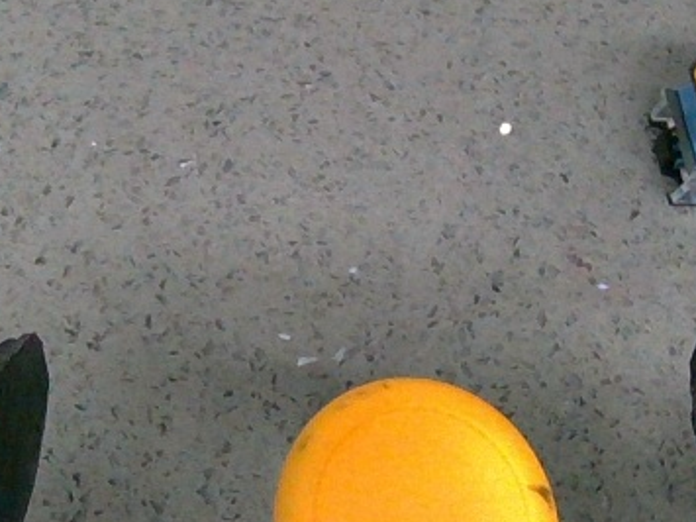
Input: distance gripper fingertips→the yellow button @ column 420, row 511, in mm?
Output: approximately 21 millimetres
